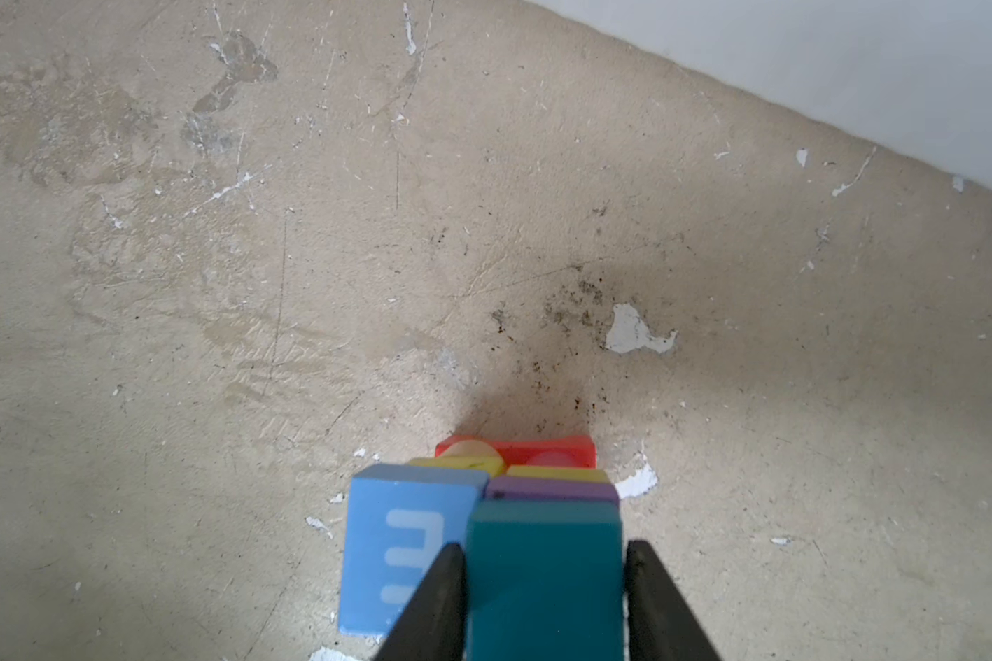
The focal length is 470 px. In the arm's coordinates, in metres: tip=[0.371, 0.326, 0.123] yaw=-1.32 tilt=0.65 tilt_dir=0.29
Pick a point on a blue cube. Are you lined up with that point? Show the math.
Blue cube: pixel (392, 554)
Spot straight below the gripper: (537, 570)
Error right in the picture ~ -0.031 m
Error up in the picture ~ 0.002 m
Picture right, in the arm's axes = (cos(yaw), sin(yaw)) = (cos(-1.32), sin(-1.32)) = (0.248, -0.969)
Picture up, in the arm's axes = (-sin(yaw), cos(yaw)) = (0.969, 0.248)
Move = error right * picture right + error up * picture up = -0.031 * (0.248, -0.969) + 0.002 * (0.969, 0.248) = (-0.006, 0.031) m
Target = tip + move = (0.371, 0.326) + (-0.006, 0.031) = (0.365, 0.357) m
Distance to move = sqrt((-0.006)**2 + 0.031**2) = 0.032 m
Lined up (within 0.02 m)? 0.032 >= 0.02, so no
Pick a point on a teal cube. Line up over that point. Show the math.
Teal cube: pixel (545, 604)
Spot straight below the gripper: (537, 570)
Error right in the picture ~ 0.001 m
Error up in the picture ~ -0.002 m
Picture right, in the arm's axes = (cos(yaw), sin(yaw)) = (cos(-1.32), sin(-1.32)) = (0.248, -0.969)
Picture up, in the arm's axes = (-sin(yaw), cos(yaw)) = (0.969, 0.248)
Move = error right * picture right + error up * picture up = 0.001 * (0.248, -0.969) + (-0.002) * (0.969, 0.248) = (-0.002, -0.001) m
Target = tip + move = (0.371, 0.326) + (-0.002, -0.001) = (0.369, 0.325) m
Distance to move = sqrt((-0.002)**2 + (-0.001)**2) = 0.002 m
Already lined up (within 0.02 m)? 0.002 < 0.02, so yes
